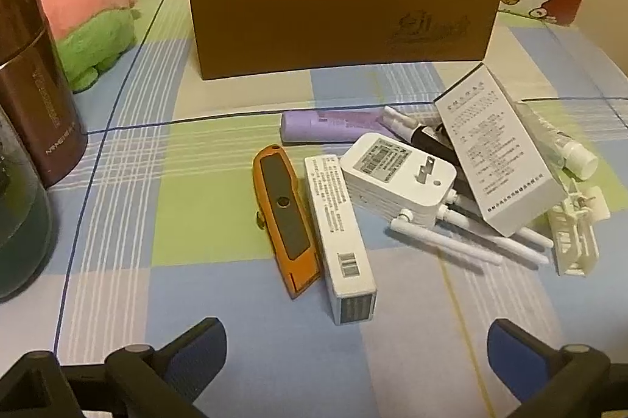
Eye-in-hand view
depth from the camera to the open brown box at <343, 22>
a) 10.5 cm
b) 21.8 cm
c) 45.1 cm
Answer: c
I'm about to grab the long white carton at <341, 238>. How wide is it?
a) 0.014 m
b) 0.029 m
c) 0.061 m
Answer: b
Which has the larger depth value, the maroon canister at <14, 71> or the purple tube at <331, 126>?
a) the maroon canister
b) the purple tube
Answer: b
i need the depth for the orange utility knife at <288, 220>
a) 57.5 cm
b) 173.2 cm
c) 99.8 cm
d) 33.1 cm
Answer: d
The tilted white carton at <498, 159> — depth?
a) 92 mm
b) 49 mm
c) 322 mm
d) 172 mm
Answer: c
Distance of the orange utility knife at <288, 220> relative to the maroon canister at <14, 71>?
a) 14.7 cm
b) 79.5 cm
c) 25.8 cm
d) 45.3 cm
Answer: c
